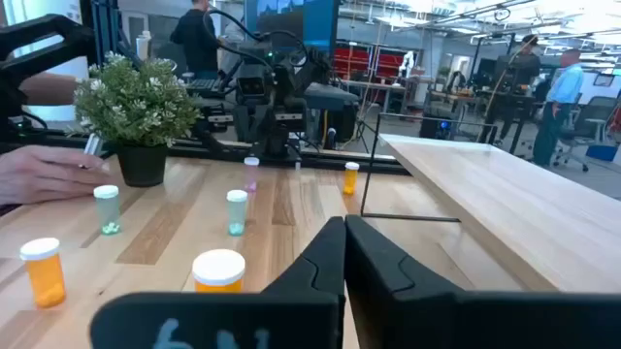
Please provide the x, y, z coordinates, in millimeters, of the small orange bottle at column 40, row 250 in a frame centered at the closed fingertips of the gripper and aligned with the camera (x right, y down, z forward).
(-252, 45, 164)
